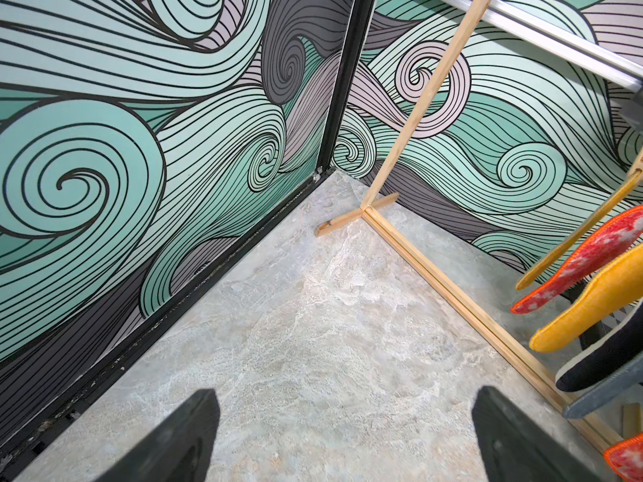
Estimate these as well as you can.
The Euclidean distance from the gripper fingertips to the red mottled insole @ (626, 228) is 443 millimetres.
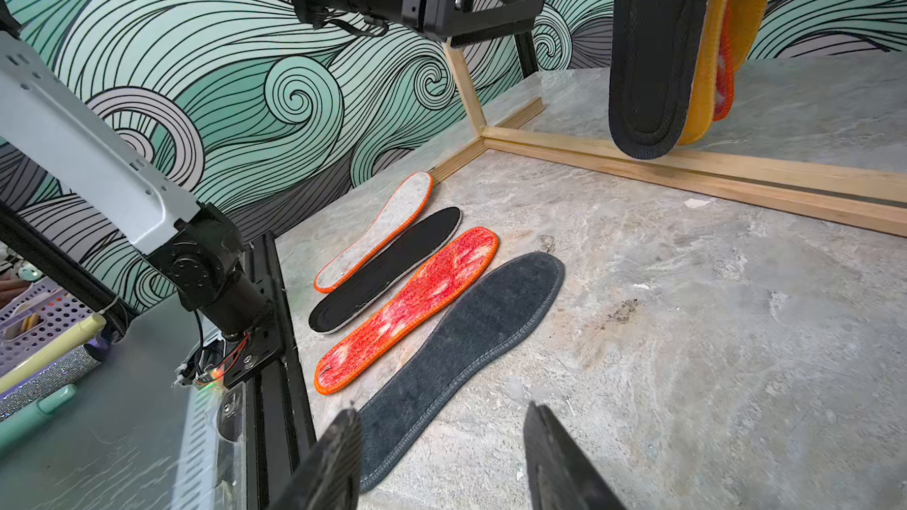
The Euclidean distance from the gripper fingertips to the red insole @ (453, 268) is 303 millimetres.
